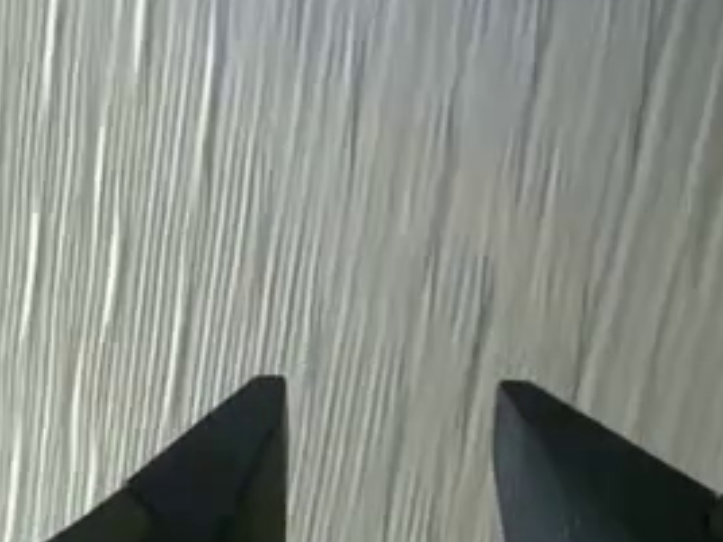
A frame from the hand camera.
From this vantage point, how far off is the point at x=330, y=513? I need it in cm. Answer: About 17.0 cm.
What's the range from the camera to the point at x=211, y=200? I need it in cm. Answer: Roughly 16.1 cm from the viewpoint.
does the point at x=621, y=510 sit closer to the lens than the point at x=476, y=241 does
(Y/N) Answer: Y
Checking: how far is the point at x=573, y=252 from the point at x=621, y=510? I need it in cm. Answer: Approximately 8.1 cm.
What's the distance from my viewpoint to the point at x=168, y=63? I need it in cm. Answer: That's 15.8 cm.
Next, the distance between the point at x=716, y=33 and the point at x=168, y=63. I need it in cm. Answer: 9.2 cm
